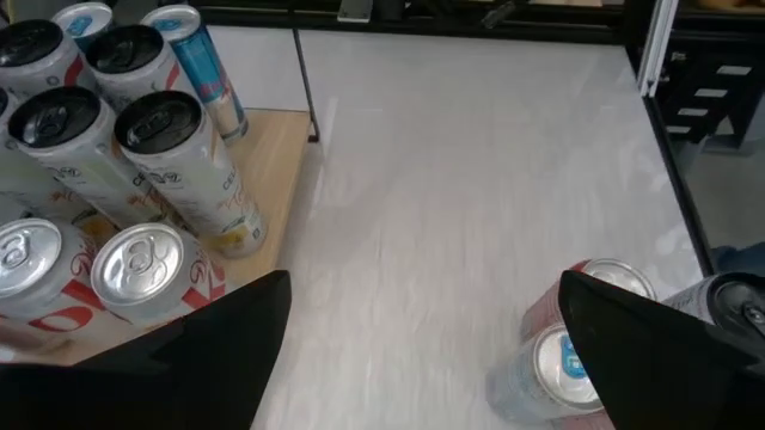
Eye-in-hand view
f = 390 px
Along the approach vector, what's the offset from the TCP to the red can at (612, 270)? Tell me briefly.
14.8 cm forward.
tool tip to the Diet Coke can at (158, 278), distance please
Tell me briefly.
The Diet Coke can at (158, 278) is 18.5 cm away.
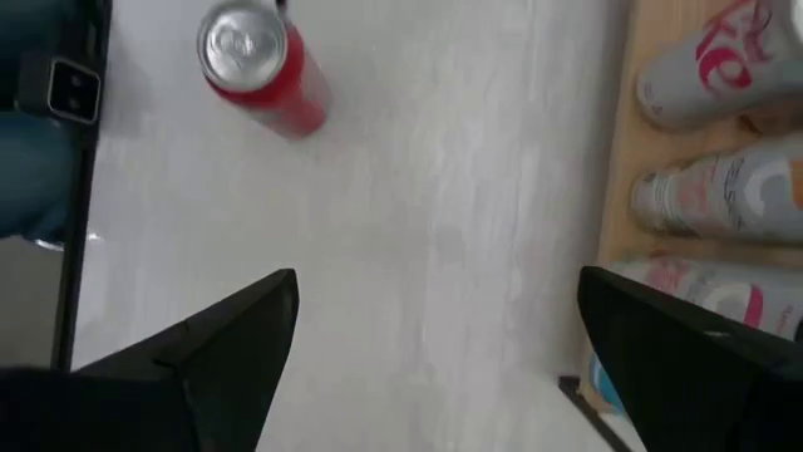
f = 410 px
Along the approach vector, what's the offset from the TCP to the can at (264, 74)? Tell me briefly.
15.4 cm forward.
tool tip to the silver lid at (244, 32), distance please
Tell me briefly.
The silver lid at (244, 32) is 20.6 cm away.
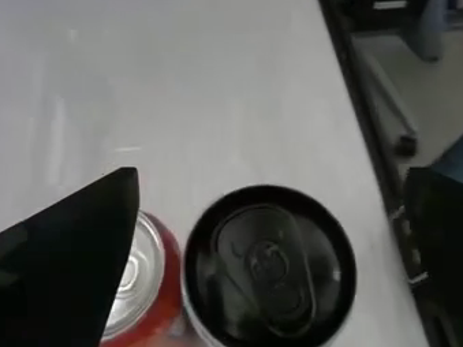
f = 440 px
Along the approach vector, what's the offset from the TCP to the silver lid at (144, 268)? Tell me briefly.
4.3 cm forward.
tool tip to the red can at (146, 321), distance please
Tell me briefly.
The red can at (146, 321) is 9.2 cm away.
